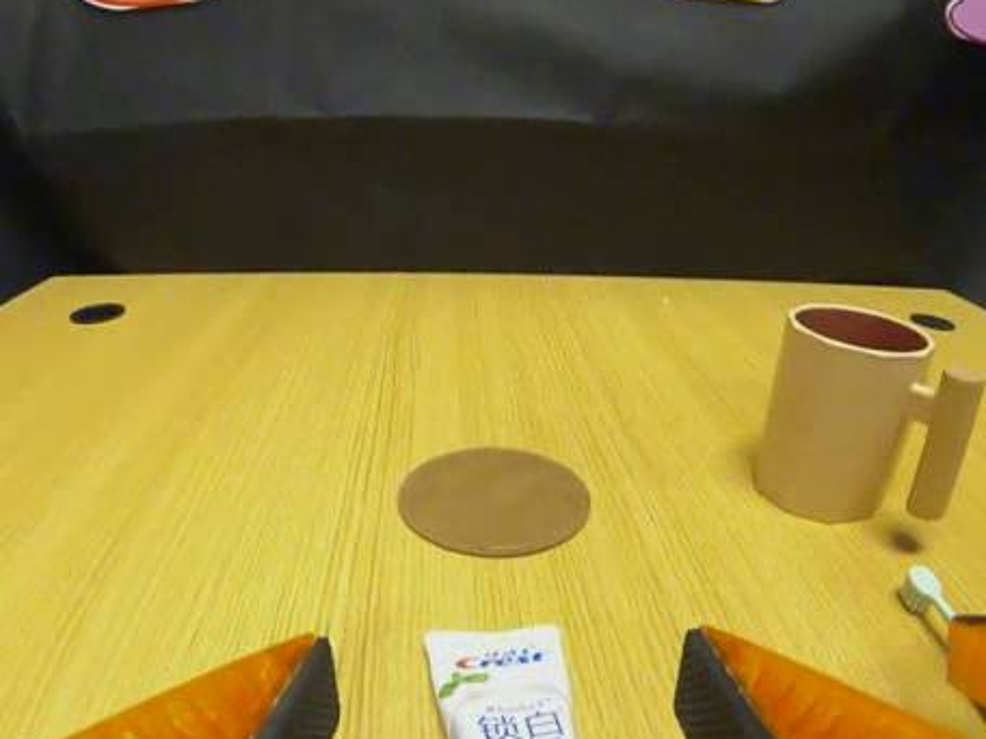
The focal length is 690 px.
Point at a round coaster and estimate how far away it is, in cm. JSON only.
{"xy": [494, 500], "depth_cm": 31.0}
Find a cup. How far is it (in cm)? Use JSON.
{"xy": [850, 392], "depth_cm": 27.0}
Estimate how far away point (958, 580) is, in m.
0.252
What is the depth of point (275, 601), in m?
0.237
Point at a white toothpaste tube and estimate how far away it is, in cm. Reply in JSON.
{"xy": [504, 690], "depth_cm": 18.9}
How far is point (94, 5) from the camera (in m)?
0.507
